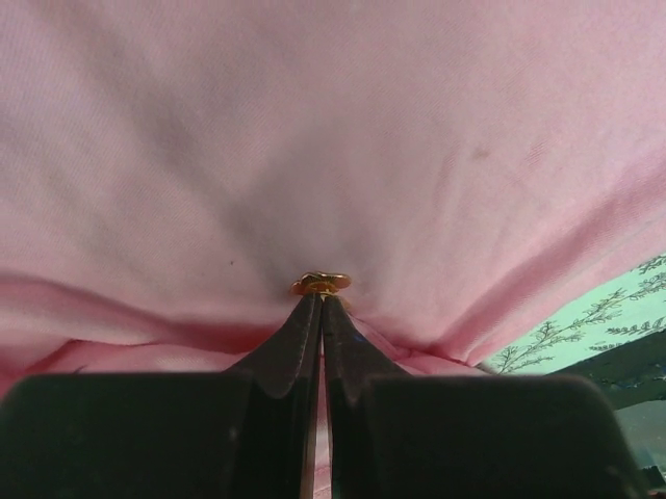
The depth of the spot at (594,81) is 9.5 cm.
Comparing how far the spot at (427,456) and the spot at (123,92) are from the camera, the farther is the spot at (123,92).
Comparing the spot at (510,310) with the spot at (340,344), the object at greater depth is the spot at (510,310).
Relative to the camera, the spot at (373,194) sits at a depth of 11.6 cm.
From the look of it, the spot at (232,362) is 15.1 cm from the camera.
